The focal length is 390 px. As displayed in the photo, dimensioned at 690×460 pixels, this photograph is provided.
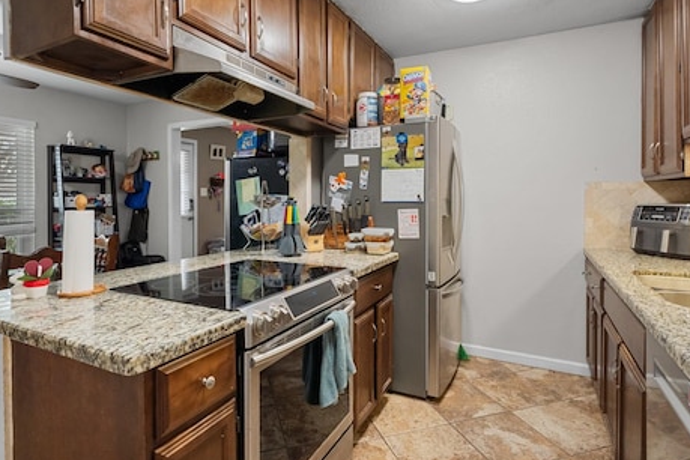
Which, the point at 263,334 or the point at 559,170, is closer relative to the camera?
the point at 263,334

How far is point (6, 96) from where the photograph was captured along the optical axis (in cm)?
367

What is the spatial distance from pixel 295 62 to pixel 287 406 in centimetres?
155

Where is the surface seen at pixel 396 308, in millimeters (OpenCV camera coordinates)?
(299, 455, 2369)

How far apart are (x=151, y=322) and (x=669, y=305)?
1.50 metres

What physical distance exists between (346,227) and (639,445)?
165 centimetres

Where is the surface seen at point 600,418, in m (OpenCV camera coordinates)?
(1.38, 1.01, 2.23)

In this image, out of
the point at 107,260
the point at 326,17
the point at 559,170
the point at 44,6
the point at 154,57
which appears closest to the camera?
the point at 44,6

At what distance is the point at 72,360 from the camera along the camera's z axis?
3.18ft

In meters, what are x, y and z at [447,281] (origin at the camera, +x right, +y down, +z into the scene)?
(0.62, 0.31, 2.45)

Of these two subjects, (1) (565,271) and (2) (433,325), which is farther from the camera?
(1) (565,271)

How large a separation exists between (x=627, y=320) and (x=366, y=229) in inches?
51.0

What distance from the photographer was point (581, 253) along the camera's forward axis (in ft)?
8.87

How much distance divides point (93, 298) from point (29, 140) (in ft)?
12.1

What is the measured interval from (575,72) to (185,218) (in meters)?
4.53

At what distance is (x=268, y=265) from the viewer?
6.18 feet

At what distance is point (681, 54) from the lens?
179 centimetres

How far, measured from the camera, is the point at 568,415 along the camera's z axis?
2.26 meters

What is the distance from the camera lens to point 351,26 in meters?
2.45

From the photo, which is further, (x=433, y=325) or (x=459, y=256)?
(x=459, y=256)

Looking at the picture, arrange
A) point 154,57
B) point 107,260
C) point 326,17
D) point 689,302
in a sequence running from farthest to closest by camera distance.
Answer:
1. point 107,260
2. point 326,17
3. point 689,302
4. point 154,57

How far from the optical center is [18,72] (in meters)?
3.42

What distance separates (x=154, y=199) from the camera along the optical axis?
4.57 metres
